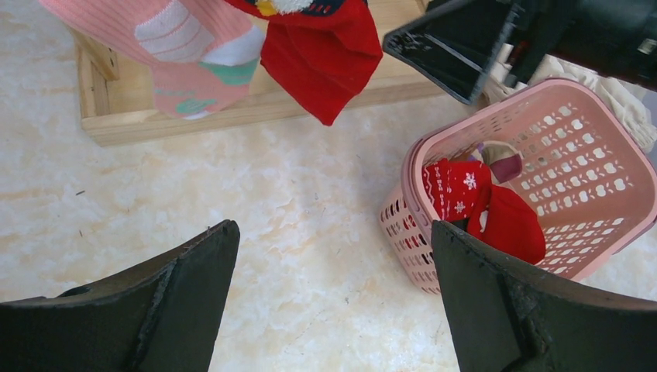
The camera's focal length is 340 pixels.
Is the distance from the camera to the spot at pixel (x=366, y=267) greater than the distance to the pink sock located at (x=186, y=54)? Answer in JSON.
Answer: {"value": true}
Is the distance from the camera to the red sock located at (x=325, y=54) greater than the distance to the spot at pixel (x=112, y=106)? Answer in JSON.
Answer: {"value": false}
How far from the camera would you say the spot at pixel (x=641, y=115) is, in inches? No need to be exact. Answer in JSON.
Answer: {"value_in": 23}
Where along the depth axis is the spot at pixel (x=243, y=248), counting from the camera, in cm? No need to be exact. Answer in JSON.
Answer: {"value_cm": 43}
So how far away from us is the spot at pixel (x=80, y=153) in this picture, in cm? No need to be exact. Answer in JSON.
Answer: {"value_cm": 42}
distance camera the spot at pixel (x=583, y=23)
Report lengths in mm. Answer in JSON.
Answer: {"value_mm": 184}
